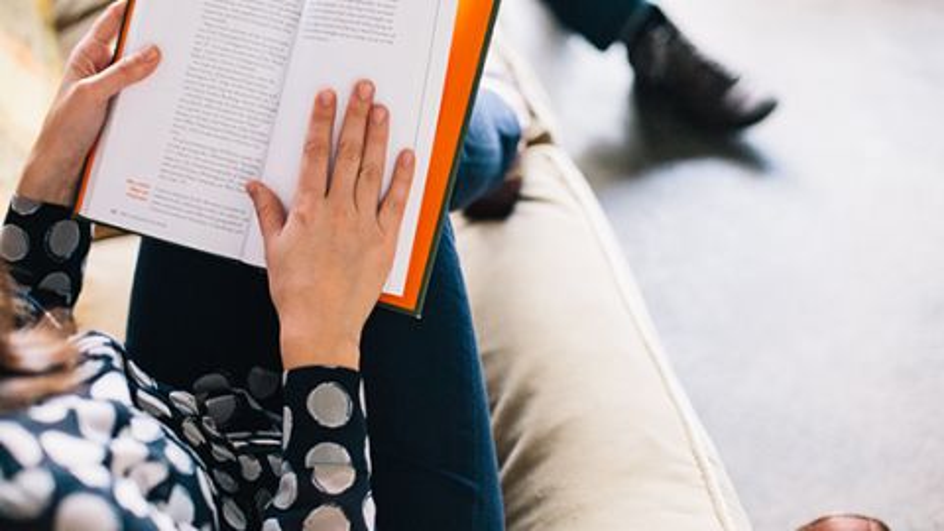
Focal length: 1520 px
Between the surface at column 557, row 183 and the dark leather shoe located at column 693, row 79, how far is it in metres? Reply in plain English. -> Straight line: 0.63 m.
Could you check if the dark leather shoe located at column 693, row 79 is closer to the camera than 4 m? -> Yes.
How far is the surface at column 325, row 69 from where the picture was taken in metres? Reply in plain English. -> Depth: 1.51 m.
